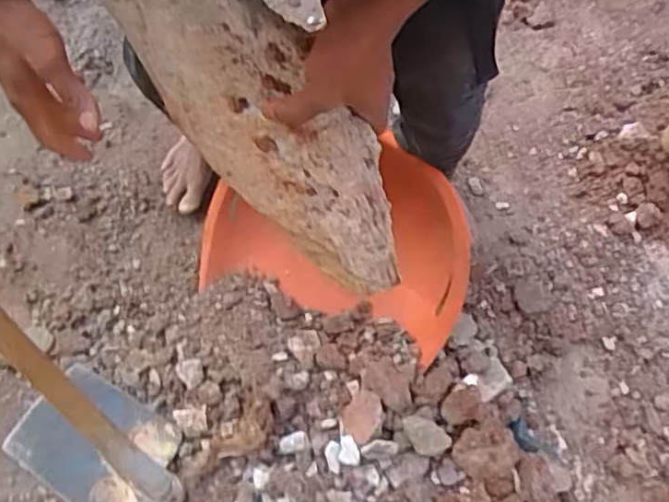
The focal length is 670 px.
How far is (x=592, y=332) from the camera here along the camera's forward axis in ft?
3.781

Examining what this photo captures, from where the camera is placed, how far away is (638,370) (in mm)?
1137

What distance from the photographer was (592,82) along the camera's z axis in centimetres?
131.6

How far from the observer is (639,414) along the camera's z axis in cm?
111.2

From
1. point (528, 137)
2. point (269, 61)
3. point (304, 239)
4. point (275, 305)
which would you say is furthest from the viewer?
point (528, 137)

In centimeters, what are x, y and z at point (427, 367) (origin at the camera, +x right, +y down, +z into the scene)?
(15.2, 18.9, 110.8)

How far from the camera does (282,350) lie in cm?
110.1

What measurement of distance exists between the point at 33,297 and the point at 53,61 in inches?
29.59

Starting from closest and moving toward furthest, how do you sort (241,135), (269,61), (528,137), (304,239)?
(269,61), (241,135), (304,239), (528,137)

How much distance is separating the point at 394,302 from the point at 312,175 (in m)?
0.598

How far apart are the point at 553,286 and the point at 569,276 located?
35 mm

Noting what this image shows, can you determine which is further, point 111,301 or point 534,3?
point 534,3

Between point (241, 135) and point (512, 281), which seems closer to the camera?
point (241, 135)

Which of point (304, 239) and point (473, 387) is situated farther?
point (473, 387)

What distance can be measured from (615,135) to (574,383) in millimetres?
469

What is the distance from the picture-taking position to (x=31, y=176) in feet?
4.104

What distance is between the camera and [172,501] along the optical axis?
3.233ft

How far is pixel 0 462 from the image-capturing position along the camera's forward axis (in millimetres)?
1009

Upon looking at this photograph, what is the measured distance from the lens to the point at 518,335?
1.151 m

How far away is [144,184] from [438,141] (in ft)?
1.995

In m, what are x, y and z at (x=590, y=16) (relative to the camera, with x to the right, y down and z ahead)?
(0.528, -0.485, 1.355)

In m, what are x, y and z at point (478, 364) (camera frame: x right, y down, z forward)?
(0.238, 0.186, 1.113)

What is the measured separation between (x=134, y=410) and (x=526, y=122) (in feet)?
2.888
